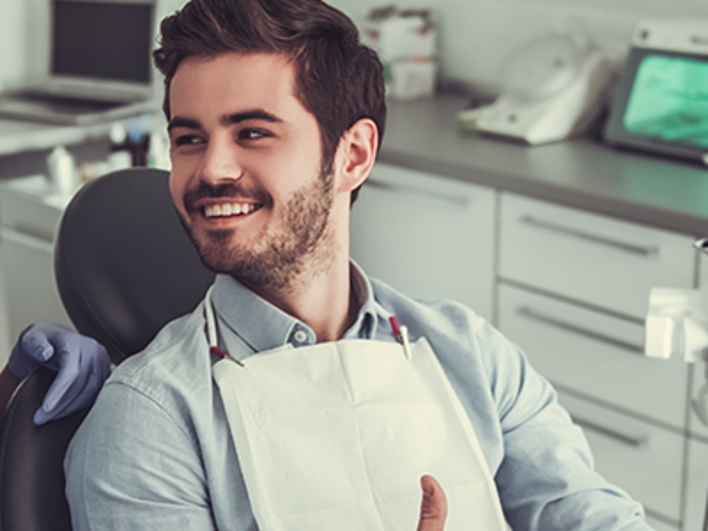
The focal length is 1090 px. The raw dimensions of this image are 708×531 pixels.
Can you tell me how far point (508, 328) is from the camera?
244cm

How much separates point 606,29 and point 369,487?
6.66 feet

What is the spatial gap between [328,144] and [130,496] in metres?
0.44

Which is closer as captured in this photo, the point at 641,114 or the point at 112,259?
the point at 112,259

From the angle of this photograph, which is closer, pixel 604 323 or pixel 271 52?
pixel 271 52

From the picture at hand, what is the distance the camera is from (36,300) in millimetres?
2559

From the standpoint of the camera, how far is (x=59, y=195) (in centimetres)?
244

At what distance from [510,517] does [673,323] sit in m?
0.29

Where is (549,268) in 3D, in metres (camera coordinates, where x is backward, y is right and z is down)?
(-2.31, 0.40, 0.01)

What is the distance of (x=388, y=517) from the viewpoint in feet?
3.64

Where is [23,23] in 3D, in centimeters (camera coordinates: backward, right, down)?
(-361, -112, -82)

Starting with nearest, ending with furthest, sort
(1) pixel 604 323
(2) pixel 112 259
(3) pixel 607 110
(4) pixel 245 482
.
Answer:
(4) pixel 245 482, (2) pixel 112 259, (1) pixel 604 323, (3) pixel 607 110

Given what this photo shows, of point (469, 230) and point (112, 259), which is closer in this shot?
point (112, 259)

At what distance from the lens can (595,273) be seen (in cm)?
223

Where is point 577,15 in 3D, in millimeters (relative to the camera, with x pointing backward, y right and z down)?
(-2885, 576, -649)

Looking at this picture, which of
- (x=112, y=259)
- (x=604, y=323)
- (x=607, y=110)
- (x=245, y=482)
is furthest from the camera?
(x=607, y=110)

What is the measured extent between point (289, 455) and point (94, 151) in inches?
90.6

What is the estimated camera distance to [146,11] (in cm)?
318

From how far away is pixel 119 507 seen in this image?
1026 millimetres

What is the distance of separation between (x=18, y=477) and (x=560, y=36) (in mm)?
2028

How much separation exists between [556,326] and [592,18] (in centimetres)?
96

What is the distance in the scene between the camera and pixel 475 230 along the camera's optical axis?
95.2 inches

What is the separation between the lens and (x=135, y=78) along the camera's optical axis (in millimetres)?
3247
